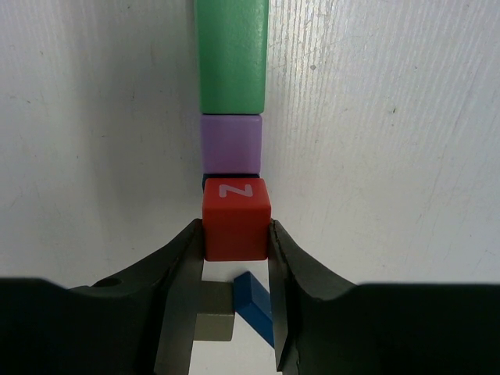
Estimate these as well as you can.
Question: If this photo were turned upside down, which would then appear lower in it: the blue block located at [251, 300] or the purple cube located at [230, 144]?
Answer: The purple cube

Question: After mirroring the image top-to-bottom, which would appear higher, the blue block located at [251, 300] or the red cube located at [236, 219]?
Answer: The blue block

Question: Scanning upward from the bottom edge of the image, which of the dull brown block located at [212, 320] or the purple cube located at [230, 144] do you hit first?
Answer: The dull brown block

